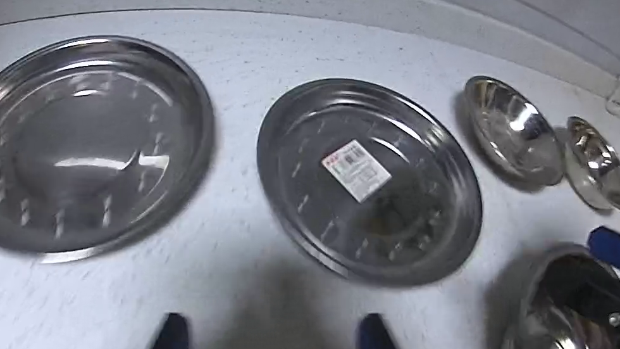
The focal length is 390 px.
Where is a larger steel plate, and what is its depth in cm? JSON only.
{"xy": [412, 228], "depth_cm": 24.8}
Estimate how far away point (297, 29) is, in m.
0.332
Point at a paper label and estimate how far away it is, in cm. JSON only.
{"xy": [352, 165], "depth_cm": 26.4}
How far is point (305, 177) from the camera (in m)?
0.248
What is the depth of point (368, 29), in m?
0.360
